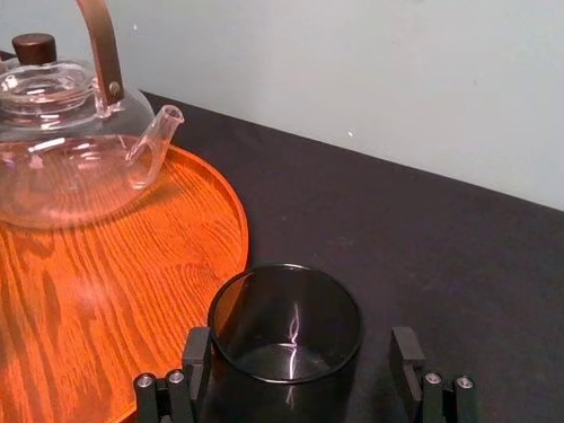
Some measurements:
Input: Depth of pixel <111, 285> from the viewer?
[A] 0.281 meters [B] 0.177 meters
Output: A
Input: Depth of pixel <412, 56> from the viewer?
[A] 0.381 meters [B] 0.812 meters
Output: A
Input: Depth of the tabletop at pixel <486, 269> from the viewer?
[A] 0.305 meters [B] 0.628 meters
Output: A
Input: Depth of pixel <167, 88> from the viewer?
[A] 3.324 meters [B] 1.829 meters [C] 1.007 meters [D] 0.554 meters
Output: D
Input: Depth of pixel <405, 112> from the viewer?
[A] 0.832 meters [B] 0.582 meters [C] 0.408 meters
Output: C
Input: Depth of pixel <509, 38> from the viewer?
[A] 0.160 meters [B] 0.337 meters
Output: B
